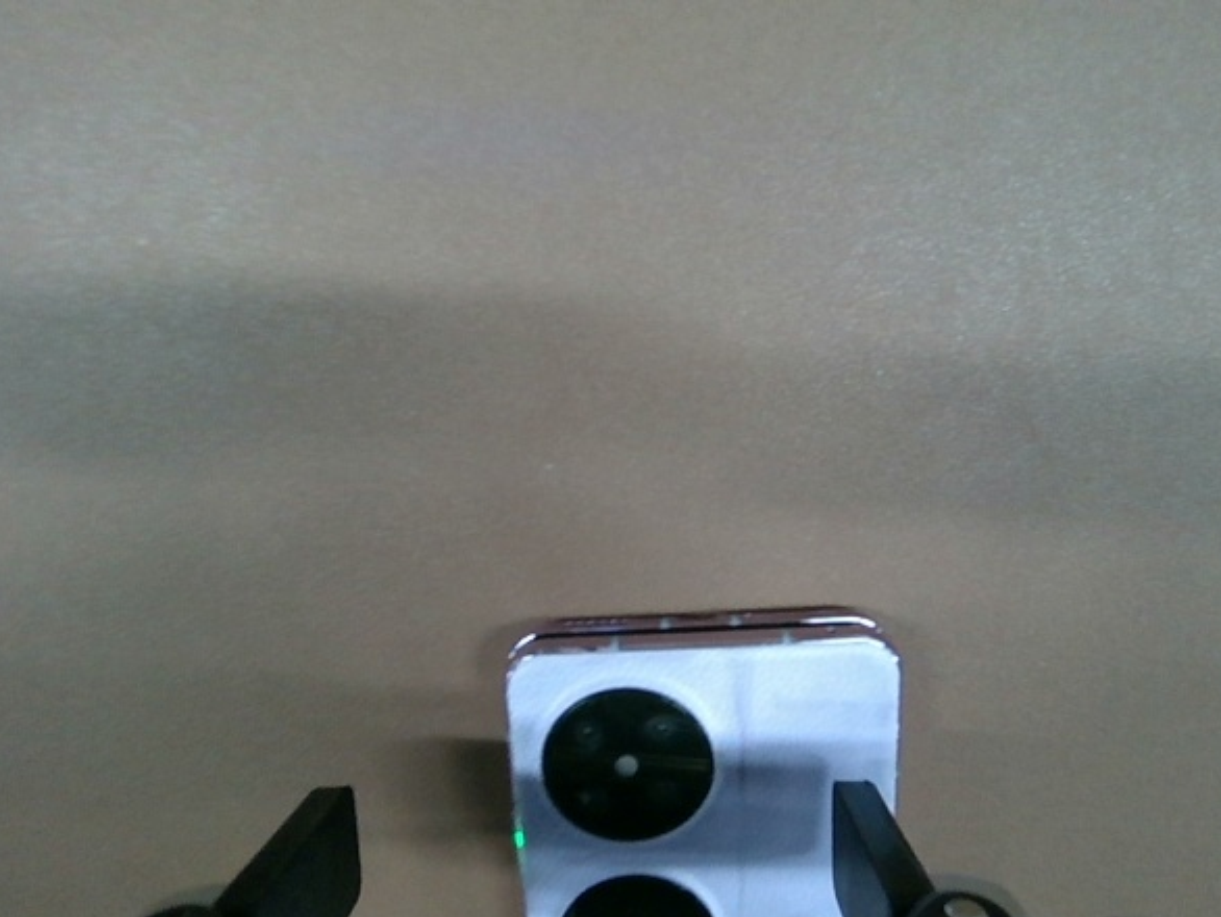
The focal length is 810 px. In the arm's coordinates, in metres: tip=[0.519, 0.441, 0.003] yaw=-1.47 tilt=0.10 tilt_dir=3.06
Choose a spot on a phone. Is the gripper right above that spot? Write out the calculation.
Phone: at (682, 745)
Going straight down, the gripper lands at: (595, 797)
Error right in the image ≈ 0.017 m
Error up in the image ≈ 0.020 m
Image right, in the arm's axes = (cos(yaw), sin(yaw)) = (cos(-1.47), sin(-1.47)) = (0.101, -0.995)
Image up, in the arm's axes = (-sin(yaw), cos(yaw)) = (0.995, 0.101)
Move = error right × image right + error up × image up = 0.017 × (0.101, -0.995) + 0.020 × (0.995, 0.101) = (0.022, -0.015) m
Goal = tip + move = (0.519, 0.441) + (0.022, -0.015) = (0.541, 0.426) m
Distance to move = √(0.022² + (-0.015)²) = 0.027 m
Lined up (within 0.02 m)? 0.027 ≥ 0.02, so no
